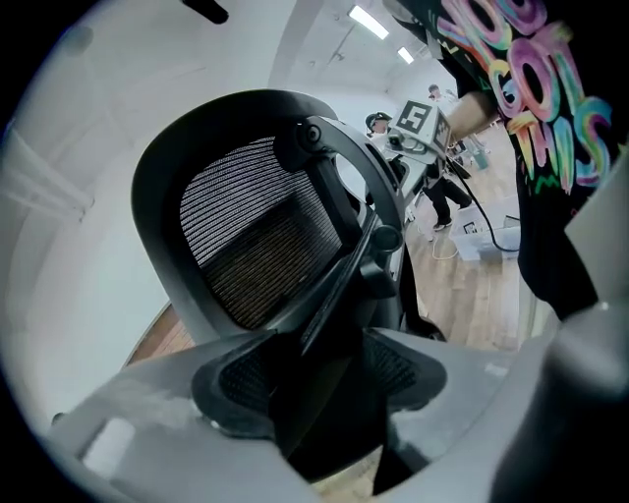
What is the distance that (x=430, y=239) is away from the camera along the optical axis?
1486mm

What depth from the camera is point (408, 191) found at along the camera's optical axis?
0.20 m

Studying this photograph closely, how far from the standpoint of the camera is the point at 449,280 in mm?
960

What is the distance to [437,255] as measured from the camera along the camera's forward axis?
4.127ft

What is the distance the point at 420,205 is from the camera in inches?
89.95

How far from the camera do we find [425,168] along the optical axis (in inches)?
7.31

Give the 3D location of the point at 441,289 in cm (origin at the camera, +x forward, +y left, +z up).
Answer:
(96.8, -100.9, -30.2)

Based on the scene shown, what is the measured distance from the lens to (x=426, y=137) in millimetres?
159

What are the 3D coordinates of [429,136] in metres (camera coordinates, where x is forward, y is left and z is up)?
(0.155, -0.170, 0.175)

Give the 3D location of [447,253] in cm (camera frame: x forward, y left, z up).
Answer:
(117.0, -128.0, -1.8)

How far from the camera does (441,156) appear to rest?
177 millimetres

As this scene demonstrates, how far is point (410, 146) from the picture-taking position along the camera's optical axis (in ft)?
0.62
